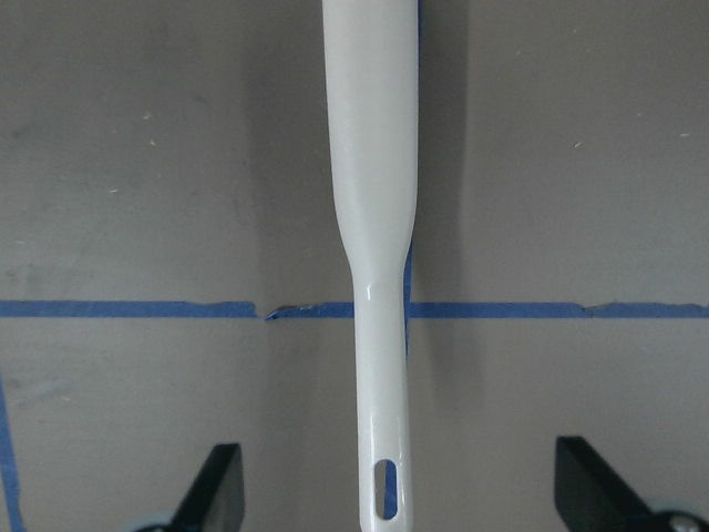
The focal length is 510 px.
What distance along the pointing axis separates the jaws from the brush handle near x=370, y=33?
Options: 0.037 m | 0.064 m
0.064 m
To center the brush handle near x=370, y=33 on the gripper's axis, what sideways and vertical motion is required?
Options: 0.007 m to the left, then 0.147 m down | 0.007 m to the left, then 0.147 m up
0.007 m to the left, then 0.147 m up
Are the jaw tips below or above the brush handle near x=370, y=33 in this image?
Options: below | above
below
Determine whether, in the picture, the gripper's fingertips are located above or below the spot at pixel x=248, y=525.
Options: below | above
above
